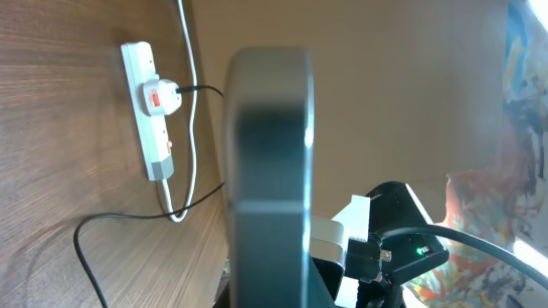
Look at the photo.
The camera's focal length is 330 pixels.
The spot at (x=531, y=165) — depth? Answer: 2.399 m or so.
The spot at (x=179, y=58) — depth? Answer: 0.677 m or so.
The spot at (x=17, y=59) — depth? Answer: 0.276 m or so.
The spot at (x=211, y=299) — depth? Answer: 0.738 m or so.
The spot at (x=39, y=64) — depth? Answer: 0.299 m or so.
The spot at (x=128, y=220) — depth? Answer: 0.425 m or so.
